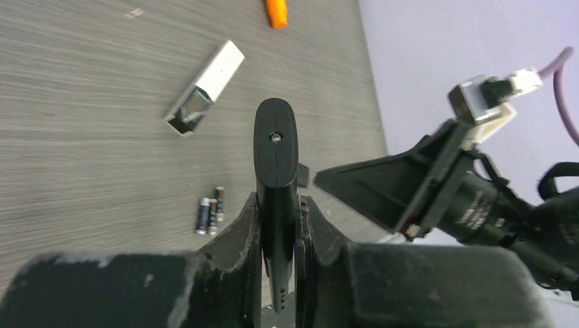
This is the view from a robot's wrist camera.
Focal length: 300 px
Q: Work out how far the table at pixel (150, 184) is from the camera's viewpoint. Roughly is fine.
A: 309 millimeters
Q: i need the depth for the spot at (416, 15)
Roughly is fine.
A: 807 millimeters
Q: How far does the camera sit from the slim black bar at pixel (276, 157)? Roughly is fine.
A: 92 millimeters
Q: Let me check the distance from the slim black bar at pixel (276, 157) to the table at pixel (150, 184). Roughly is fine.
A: 260 millimeters
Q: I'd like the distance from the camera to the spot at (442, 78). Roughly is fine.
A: 772 millimeters
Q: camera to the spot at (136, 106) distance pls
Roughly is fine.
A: 312 millimeters
